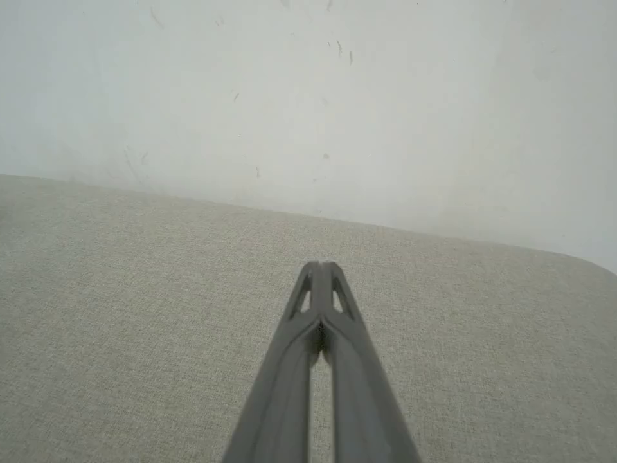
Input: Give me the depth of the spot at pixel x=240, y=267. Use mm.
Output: 332 mm
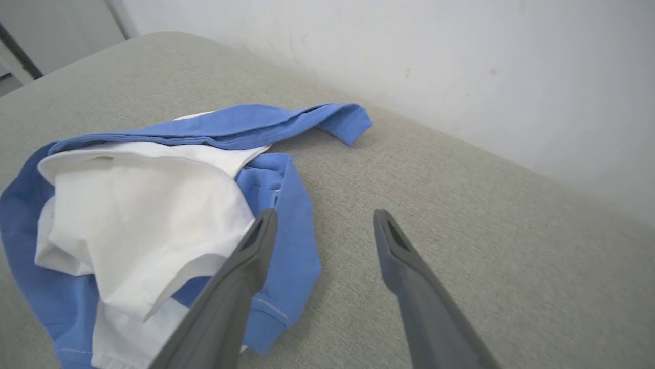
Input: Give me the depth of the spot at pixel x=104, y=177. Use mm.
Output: 157 mm
